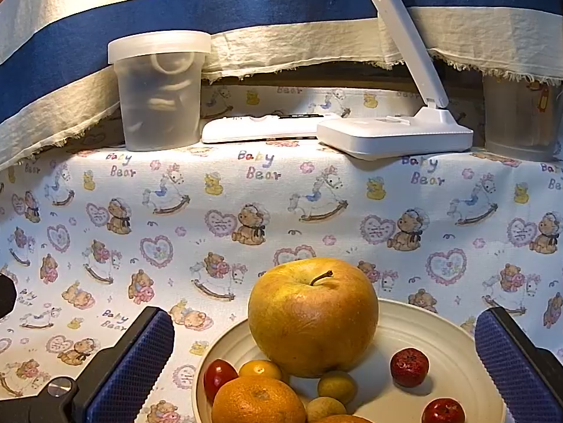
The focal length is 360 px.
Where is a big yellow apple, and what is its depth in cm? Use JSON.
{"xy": [312, 315], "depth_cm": 20.3}
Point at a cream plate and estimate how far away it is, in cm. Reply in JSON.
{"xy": [465, 373], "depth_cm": 22.5}
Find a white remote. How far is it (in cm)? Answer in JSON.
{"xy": [261, 129], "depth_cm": 33.4}
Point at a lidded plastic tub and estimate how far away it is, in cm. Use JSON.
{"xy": [159, 89], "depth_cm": 28.9}
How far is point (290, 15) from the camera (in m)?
0.318
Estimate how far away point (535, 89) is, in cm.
26.8
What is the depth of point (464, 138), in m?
0.303
